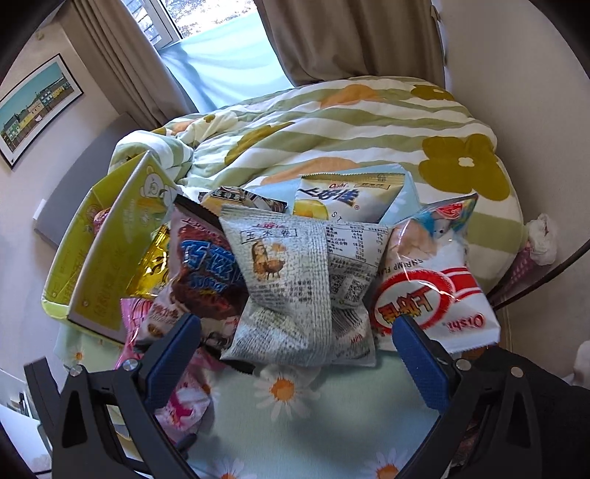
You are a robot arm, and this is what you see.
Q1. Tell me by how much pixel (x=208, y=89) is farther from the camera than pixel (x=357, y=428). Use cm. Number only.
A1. 107.0

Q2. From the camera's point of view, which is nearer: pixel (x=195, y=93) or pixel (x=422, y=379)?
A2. pixel (x=422, y=379)

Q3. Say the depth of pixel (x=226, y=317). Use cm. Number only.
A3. 15.1

